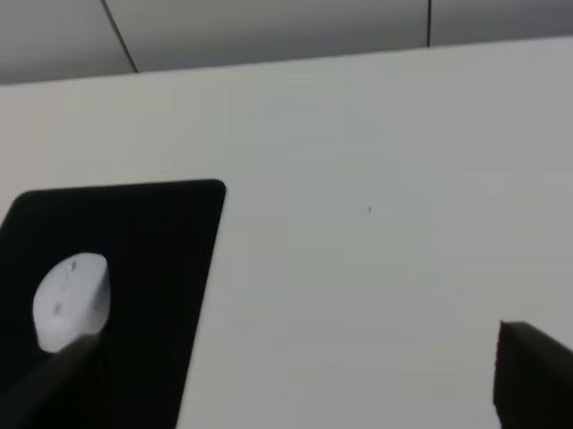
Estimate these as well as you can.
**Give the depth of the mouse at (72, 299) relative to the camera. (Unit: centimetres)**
45.2 cm.

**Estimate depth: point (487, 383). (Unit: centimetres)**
37.9 cm.

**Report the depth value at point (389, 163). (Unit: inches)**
21.0 in.

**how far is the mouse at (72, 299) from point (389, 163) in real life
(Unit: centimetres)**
31.6 cm.

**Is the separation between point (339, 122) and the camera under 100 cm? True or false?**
True.

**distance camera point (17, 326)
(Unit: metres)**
0.483 m.

